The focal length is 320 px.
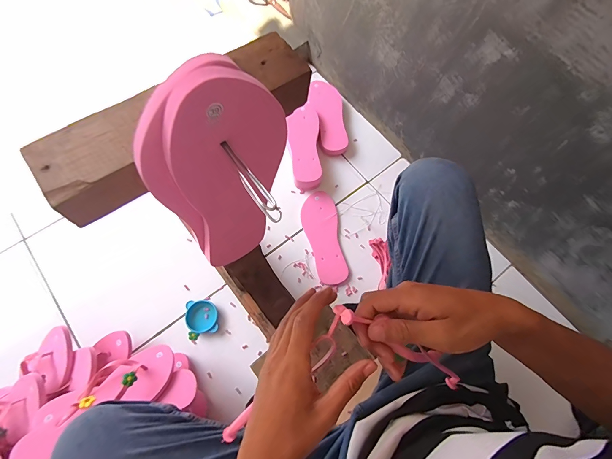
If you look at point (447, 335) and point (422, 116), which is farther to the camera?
point (422, 116)

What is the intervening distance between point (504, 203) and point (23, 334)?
4.440 ft

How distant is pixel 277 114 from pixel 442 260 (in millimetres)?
293

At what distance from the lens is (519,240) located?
2.401ft

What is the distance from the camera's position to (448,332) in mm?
269

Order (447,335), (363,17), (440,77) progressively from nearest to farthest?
(447,335) → (440,77) → (363,17)

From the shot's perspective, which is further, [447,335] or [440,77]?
[440,77]

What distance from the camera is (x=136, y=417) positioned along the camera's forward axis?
362 mm

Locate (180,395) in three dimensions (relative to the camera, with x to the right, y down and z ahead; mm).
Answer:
(-221, 290, 553)

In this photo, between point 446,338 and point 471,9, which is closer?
point 446,338

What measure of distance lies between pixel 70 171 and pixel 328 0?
2.691 ft

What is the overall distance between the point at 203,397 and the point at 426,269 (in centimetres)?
52.5

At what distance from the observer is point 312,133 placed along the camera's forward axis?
2.787ft

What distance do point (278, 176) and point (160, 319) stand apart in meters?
0.492

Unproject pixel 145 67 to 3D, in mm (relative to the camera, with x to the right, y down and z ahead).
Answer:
(-538, -542, 1058)

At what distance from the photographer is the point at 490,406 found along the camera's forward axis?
41.5cm

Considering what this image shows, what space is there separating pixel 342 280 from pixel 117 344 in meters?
0.499

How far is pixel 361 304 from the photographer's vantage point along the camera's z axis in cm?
28.9

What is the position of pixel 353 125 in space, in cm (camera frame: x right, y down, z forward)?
(13.9, -30.1, 91.5)

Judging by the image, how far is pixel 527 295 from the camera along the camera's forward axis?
2.501 ft

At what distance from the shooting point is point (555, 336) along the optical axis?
29.2 cm

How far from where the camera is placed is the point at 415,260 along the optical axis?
0.439m

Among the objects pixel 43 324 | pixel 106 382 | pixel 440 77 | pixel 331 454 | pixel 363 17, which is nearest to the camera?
pixel 331 454
